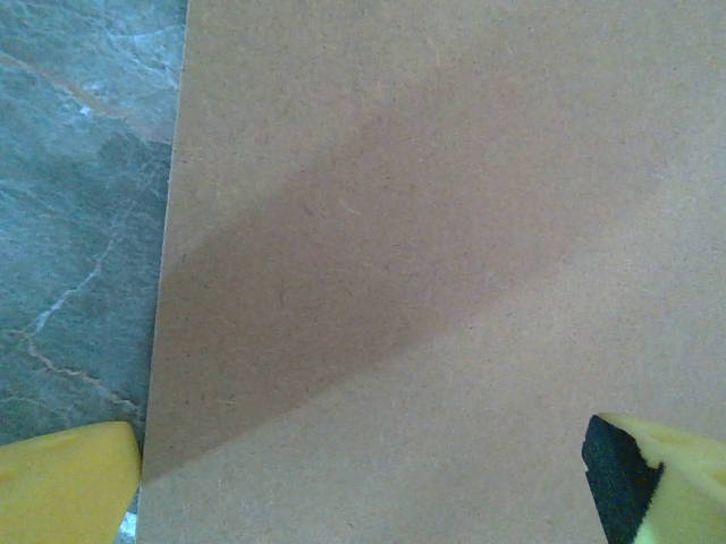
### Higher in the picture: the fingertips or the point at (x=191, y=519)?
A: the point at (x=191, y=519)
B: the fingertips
B: the fingertips

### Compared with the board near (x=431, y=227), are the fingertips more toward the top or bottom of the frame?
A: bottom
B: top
A: bottom

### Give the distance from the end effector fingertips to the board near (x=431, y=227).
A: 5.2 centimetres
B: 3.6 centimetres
A: 5.2 centimetres

